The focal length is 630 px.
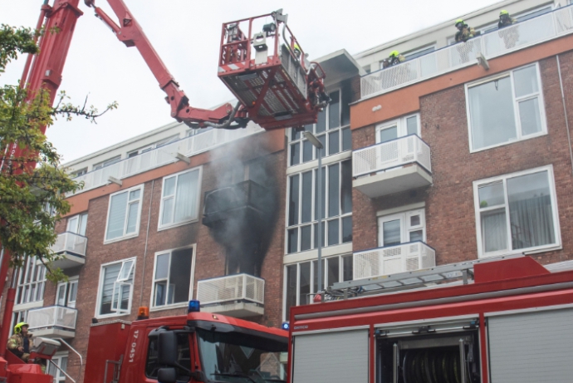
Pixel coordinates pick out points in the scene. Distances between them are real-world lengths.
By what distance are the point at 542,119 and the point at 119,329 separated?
1252cm

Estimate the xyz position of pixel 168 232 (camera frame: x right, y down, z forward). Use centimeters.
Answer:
(-460, 161, 2510)

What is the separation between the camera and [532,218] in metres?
15.9

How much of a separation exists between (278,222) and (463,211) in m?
7.33

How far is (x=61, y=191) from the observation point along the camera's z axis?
11571 mm

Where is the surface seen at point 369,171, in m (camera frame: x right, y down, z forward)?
(2.48, -0.59, 18.81)

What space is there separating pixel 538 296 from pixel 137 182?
23.8 m

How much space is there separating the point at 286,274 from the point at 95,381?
1264cm

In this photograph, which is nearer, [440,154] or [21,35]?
[21,35]

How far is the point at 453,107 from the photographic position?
18.6 m

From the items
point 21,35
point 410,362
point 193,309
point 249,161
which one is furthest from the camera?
point 249,161

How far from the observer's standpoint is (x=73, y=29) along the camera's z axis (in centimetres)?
1395

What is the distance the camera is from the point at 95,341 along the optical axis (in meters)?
9.34

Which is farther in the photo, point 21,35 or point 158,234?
point 158,234

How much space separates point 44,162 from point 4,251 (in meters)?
1.71

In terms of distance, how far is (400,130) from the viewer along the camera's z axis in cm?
1968

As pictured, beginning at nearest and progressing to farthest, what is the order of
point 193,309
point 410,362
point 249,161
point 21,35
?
1. point 410,362
2. point 193,309
3. point 21,35
4. point 249,161

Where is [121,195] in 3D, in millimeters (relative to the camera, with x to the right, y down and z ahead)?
(-7158, 200, 28062)

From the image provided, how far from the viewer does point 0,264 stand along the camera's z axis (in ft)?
37.7

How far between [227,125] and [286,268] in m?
6.27

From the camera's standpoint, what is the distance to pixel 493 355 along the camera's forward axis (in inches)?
215

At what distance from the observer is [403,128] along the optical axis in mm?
19643
